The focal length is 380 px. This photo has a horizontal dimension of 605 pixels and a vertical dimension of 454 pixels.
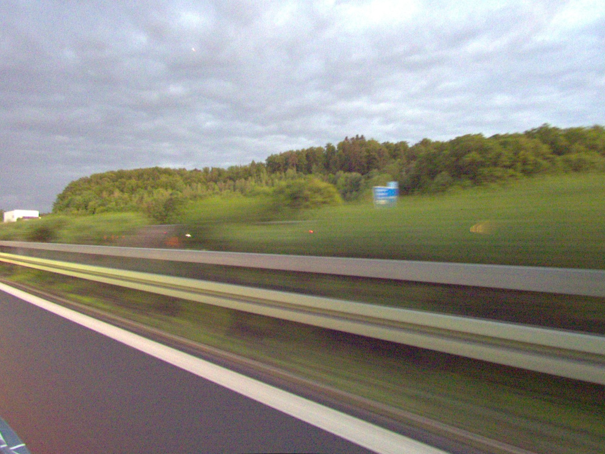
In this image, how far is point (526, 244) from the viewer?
326 cm

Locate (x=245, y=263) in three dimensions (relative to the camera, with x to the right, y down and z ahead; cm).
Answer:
(-77, 48, 508)

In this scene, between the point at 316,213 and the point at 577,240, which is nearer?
the point at 577,240

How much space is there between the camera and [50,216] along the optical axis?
16500 mm

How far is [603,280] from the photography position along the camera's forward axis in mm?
2711

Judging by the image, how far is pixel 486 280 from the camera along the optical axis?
3172mm

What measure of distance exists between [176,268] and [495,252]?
6.80m

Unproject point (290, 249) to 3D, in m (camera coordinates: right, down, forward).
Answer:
(-0.17, 0.30, 5.12)

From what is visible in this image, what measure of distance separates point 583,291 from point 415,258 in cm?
143

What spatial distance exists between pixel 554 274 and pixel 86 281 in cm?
1032

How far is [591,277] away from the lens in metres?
2.76

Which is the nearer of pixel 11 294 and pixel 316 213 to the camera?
pixel 316 213

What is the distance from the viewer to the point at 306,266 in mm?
4374

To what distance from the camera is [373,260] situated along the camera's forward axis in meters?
3.86

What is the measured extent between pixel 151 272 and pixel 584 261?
7.87 meters

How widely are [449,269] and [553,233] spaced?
2.73 ft

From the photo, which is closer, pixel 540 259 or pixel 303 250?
pixel 540 259

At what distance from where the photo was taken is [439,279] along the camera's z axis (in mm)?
3447

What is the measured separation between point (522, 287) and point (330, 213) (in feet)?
8.25

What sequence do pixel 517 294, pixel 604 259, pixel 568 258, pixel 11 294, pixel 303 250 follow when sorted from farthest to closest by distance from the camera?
pixel 11 294 > pixel 303 250 > pixel 517 294 > pixel 568 258 > pixel 604 259

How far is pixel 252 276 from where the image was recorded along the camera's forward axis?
27.6 feet

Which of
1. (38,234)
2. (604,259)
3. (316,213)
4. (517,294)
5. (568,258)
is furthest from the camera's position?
(38,234)

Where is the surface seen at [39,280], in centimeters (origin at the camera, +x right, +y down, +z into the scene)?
(-818, 163, 1138)
